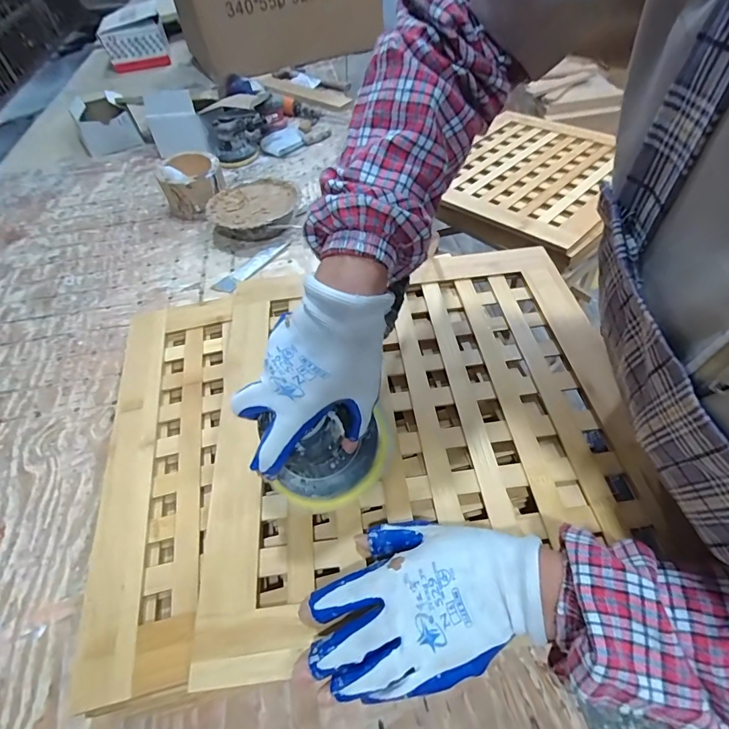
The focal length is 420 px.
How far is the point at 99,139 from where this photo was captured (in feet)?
3.377

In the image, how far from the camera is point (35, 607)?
413 mm

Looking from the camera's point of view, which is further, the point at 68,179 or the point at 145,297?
the point at 68,179

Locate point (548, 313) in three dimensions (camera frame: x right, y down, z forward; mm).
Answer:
(218, -61, 501)

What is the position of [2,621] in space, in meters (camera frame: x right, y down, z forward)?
(-0.350, 0.248, 0.410)

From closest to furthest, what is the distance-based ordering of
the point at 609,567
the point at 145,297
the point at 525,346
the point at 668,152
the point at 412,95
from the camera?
the point at 668,152
the point at 609,567
the point at 412,95
the point at 525,346
the point at 145,297

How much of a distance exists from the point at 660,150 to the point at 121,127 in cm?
119.5

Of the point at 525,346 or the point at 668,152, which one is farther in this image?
the point at 525,346

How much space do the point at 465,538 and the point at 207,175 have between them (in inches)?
30.18

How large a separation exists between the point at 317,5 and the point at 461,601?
5.408 ft

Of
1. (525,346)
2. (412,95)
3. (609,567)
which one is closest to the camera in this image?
(609,567)

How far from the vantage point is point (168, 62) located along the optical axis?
1.500 meters

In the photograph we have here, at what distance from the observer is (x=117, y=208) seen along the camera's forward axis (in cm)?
87.4

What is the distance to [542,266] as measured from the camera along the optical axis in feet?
1.763

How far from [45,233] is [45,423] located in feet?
1.586

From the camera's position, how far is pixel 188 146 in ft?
3.359

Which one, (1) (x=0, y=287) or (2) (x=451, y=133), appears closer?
(2) (x=451, y=133)

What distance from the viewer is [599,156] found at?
88.7 centimetres

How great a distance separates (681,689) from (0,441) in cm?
70.6

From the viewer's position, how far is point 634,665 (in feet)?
0.763

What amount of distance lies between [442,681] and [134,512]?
0.967 ft

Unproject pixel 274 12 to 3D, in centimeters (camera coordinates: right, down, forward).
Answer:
(-27.2, -105.9, 127.4)

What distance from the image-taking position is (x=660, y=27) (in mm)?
194
